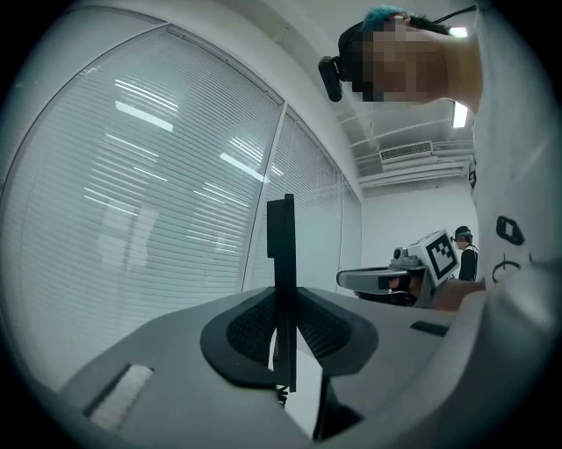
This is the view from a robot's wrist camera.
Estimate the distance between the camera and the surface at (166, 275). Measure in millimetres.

347 millimetres

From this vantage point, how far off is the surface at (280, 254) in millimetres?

94 millimetres

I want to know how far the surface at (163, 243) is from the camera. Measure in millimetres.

353 millimetres

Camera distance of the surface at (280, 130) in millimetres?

816 millimetres

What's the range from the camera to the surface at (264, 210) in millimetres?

674 millimetres

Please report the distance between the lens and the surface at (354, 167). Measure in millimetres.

2129 millimetres

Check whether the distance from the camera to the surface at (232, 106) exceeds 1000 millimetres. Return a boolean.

false

